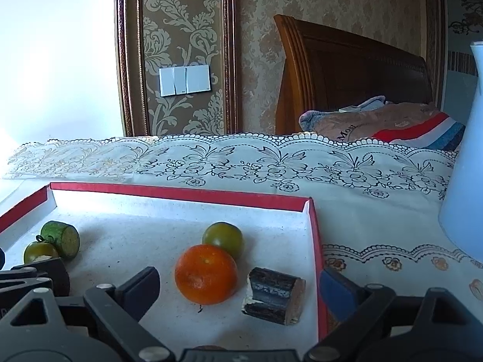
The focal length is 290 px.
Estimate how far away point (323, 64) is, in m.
1.096
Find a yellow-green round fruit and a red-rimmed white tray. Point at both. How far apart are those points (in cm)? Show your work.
Yellow-green round fruit: at (225, 235), depth ~ 22.1 cm
Red-rimmed white tray: at (130, 228), depth ~ 28.0 cm
Difference in the image plane ~ 10.0 cm
Depth difference = 28.0 - 22.1 = 5.9 cm
Straight-line distance = sqrt(difference in the image plane**2 + depth difference**2) = sqrt(10.0**2 + 5.9**2) = 11.6 cm
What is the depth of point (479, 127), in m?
0.208
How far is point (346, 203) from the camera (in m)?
0.320
